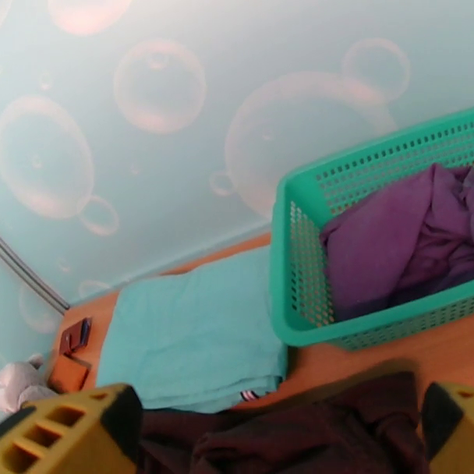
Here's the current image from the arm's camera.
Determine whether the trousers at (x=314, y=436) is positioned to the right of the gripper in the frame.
yep
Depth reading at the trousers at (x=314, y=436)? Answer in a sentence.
It's 0.247 metres away.
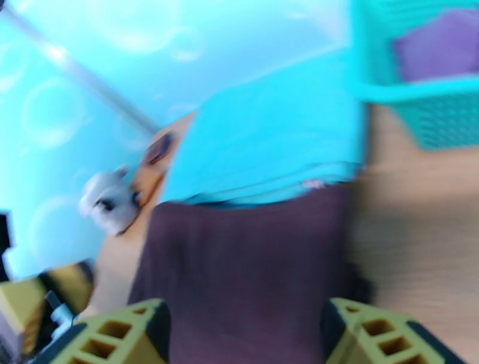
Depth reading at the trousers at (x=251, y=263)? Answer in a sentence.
It's 0.226 metres away.
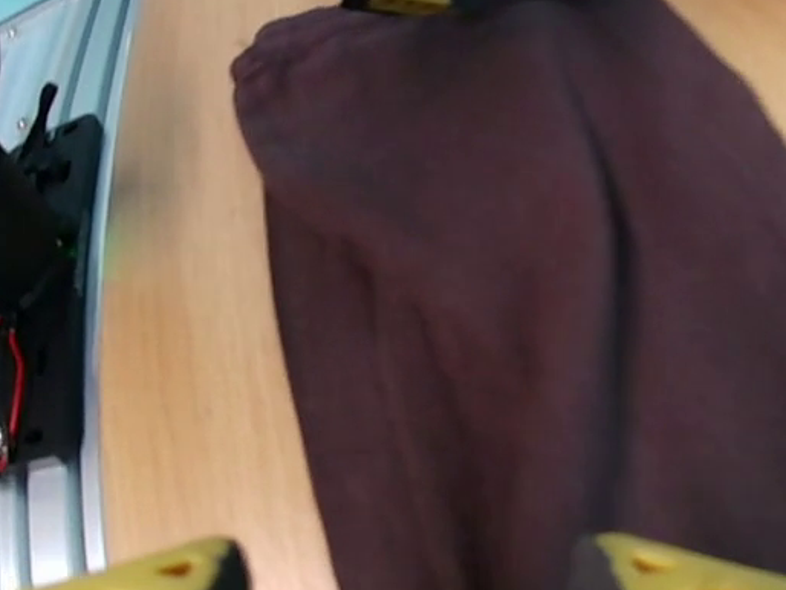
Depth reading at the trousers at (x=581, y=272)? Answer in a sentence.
It's 0.218 metres away.
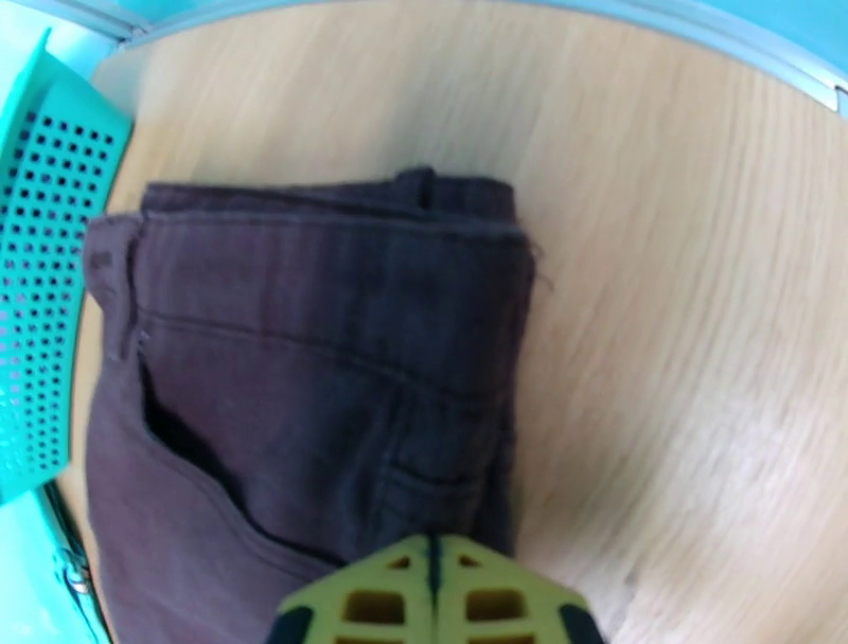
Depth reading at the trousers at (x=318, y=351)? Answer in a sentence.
It's 0.108 metres away.
